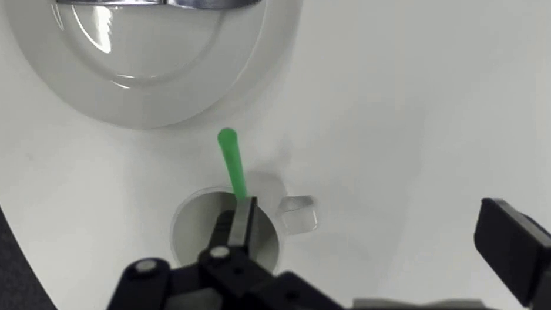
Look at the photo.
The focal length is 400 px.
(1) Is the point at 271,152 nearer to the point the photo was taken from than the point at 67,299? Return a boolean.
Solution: True
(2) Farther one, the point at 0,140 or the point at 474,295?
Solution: The more distant is the point at 0,140.
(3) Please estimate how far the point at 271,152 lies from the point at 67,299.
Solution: Looks like 30.4 cm.
